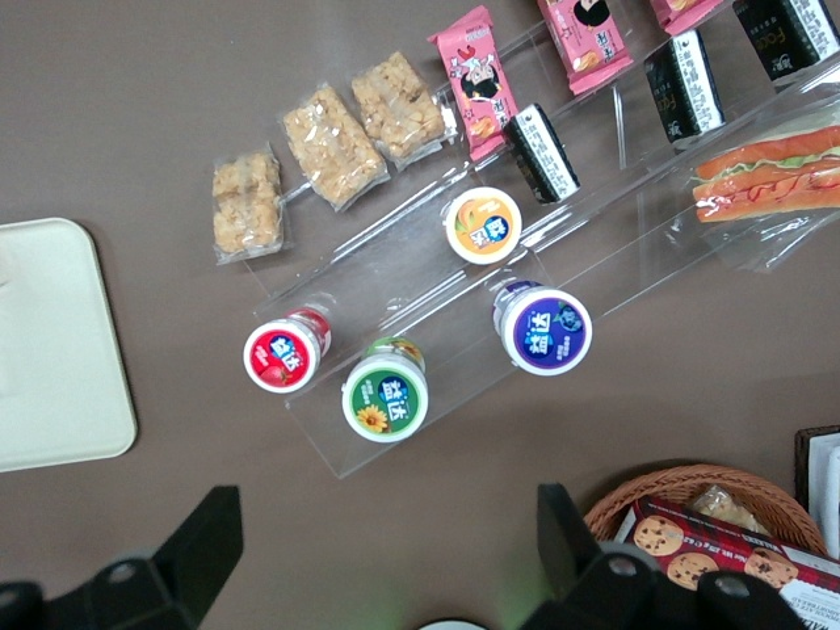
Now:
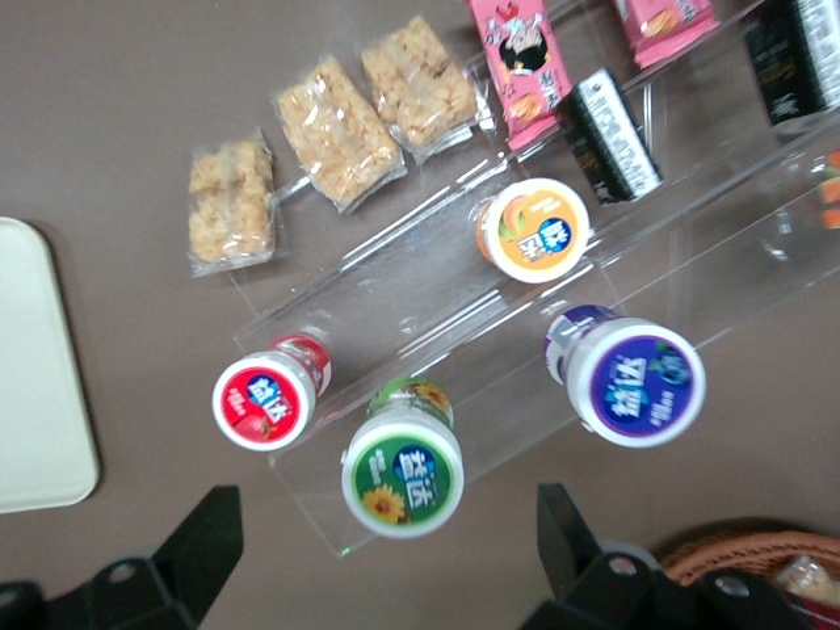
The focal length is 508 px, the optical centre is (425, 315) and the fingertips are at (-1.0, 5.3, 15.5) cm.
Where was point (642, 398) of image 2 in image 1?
[549, 341]
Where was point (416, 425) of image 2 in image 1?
[394, 363]
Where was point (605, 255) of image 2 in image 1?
[537, 243]
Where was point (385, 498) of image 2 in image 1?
[373, 414]
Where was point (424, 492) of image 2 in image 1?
[400, 410]
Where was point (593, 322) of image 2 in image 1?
[522, 290]
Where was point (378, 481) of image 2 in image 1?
[368, 402]
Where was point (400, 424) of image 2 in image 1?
[383, 362]
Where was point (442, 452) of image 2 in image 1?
[413, 381]
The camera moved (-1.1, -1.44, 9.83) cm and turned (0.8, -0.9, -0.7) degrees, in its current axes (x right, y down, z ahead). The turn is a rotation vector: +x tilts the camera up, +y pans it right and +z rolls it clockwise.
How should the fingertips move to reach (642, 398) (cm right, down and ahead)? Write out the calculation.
In image 1: (549, 341)
Lens distortion: small
Corrected for the turn = (549, 341) rotated by (-0.8, 0.9, 0.7) degrees = (557, 350)
Shift in x = 557 - 642 = -85 px
Pixels from centre = 557 - 425 = 132 px
Depth = (focal length * move right - pixels from centre * move ahead) / shift = (508 * (-1.1) - 132 * 9.83) / (-85) = (-558.8 - 1297.56) / (-85) = -1856.36 / (-85) = 21.8 cm
Right of the camera = (x - centre x) * depth / focal length = (642 - 425) * 21.8 / 508 = 9.3 cm
Down from the camera = (y - centre y) * depth / focal length = (398 - 315) * 21.8 / 508 = 3.6 cm
Offset = (right, down, depth) - fingertips = (9.3, 3.6, 21.8) - (-1.0, 5.3, 15.5) = (10.3, -1.7, 6.3) cm
Between the fingers? no
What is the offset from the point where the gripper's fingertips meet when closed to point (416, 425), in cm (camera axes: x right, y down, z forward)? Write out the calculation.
In image 1: (394, 363)
Lens distortion: small
Corrected for the turn = (394, 363) rotated by (-0.8, 0.9, 0.7) degrees = (401, 370)
Shift in y = 370 - 425 = -55 px
Pixels from centre = 370 - 315 = 55 px
Depth = (focal length * move down - pixels from centre * move ahead) / shift = (508 * (-1.44) - 55 * 9.83) / (-55) = (-731.52 - 540.65) / (-55) = -1272.17 / (-55) = 23.1 cm
Right of the camera = (x - centre x) * depth / focal length = (416 - 425) * 23.1 / 508 = -0.4 cm
Down from the camera = (y - centre y) * depth / focal length = (425 - 315) * 23.1 / 508 = 5.0 cm
Offset = (right, down, depth) - fingertips = (-0.4, 5.0, 23.1) - (-1.0, 5.3, 15.5) = (0.6, -0.3, 7.6) cm
Between the fingers? no
